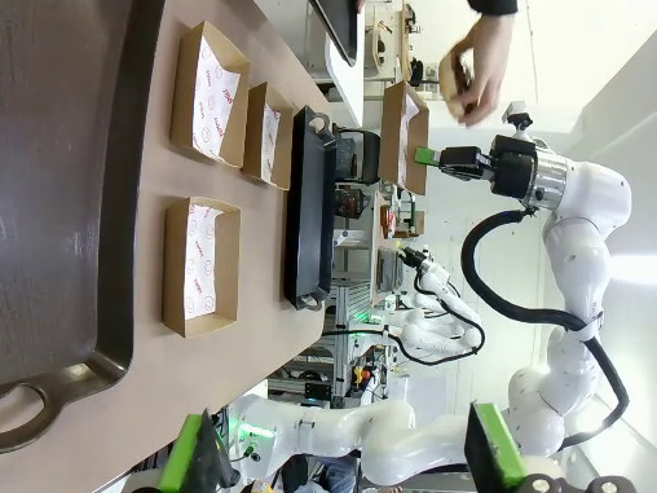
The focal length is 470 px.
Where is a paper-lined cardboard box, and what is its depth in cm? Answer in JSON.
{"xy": [179, 322], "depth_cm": 45.7}
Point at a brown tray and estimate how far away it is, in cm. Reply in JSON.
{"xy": [42, 38], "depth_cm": 25.8}
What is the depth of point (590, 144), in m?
3.70
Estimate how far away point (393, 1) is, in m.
4.50
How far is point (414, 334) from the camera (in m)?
2.45
